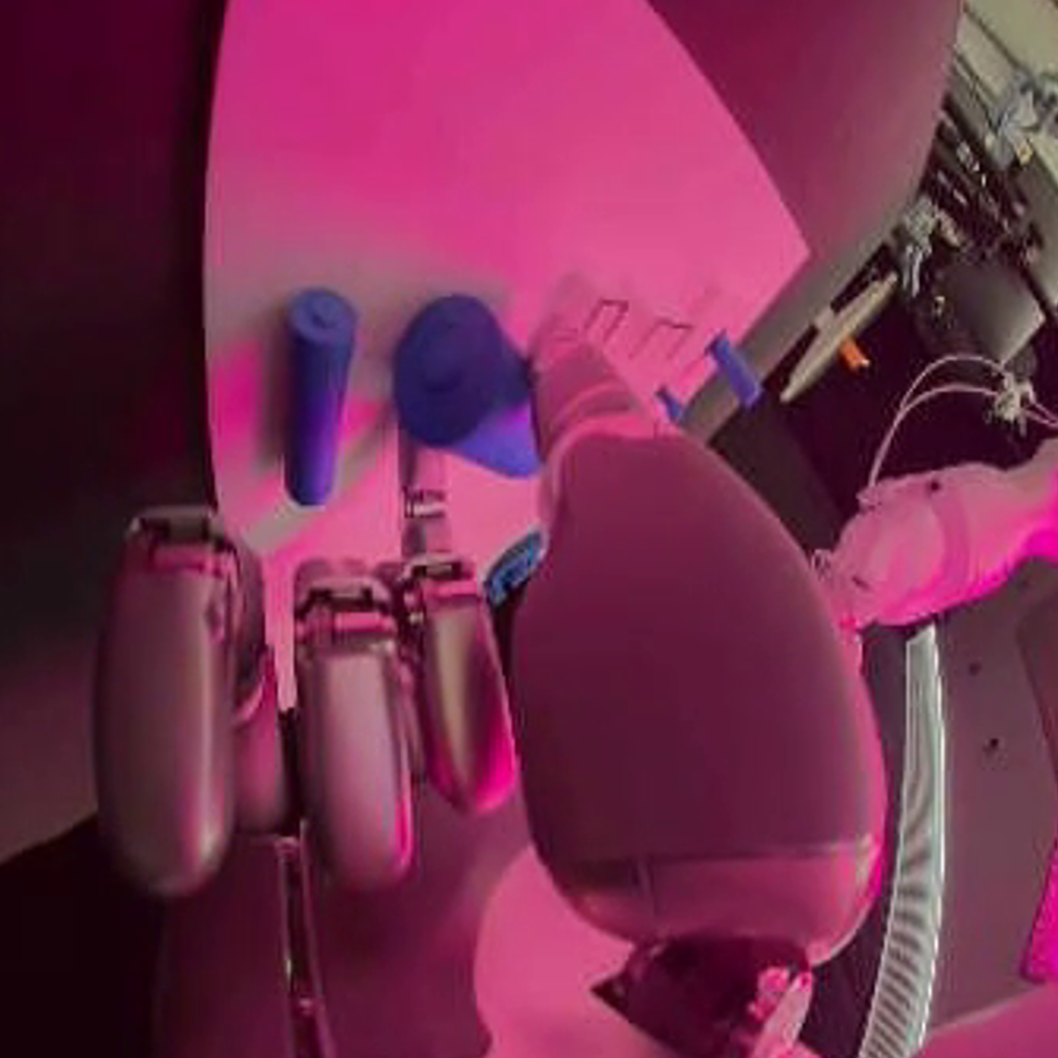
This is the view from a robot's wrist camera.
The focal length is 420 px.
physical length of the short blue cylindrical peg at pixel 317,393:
4.8 cm
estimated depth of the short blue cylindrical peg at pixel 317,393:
8.3 cm
